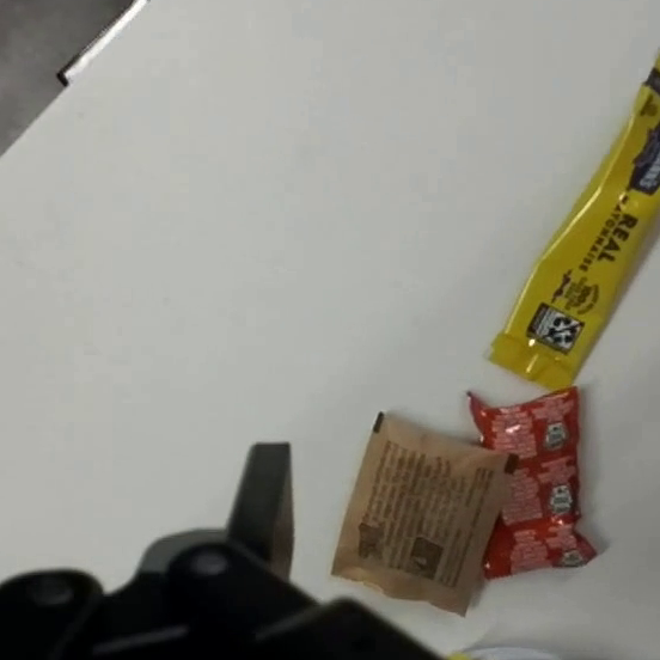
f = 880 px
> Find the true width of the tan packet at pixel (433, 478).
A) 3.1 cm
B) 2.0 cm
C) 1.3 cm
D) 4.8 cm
D
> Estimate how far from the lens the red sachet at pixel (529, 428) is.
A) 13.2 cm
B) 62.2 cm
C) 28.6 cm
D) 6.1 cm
C
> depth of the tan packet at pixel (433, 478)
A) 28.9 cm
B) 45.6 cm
A
